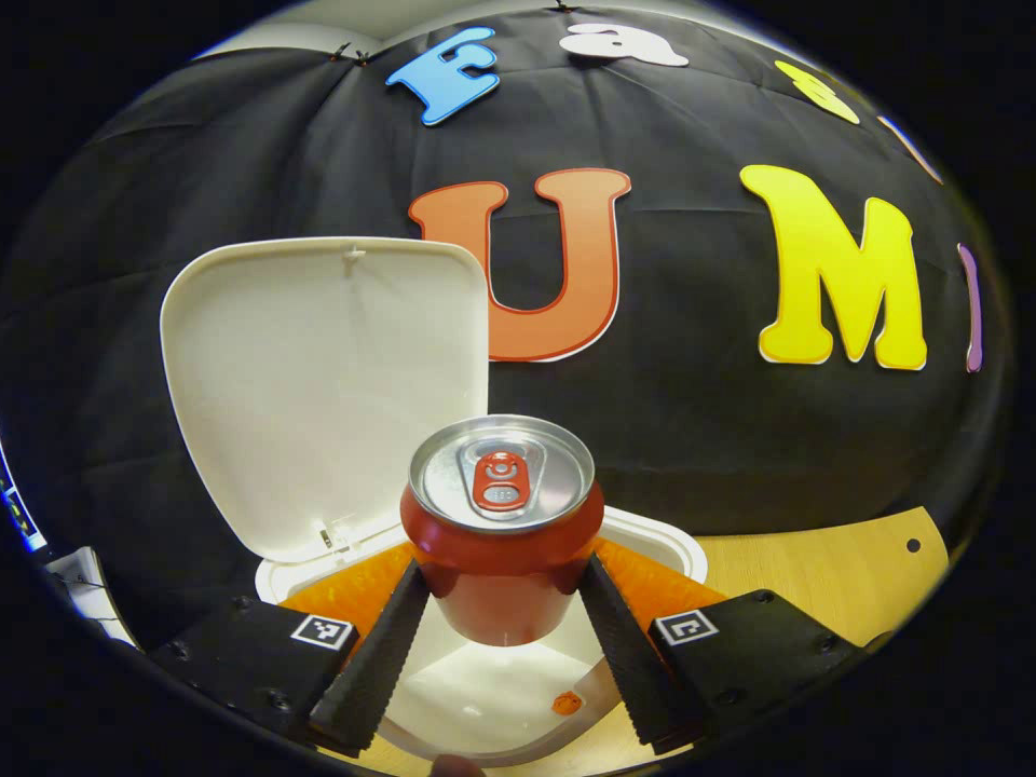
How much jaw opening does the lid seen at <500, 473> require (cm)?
5.4
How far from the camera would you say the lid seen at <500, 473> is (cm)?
9.8
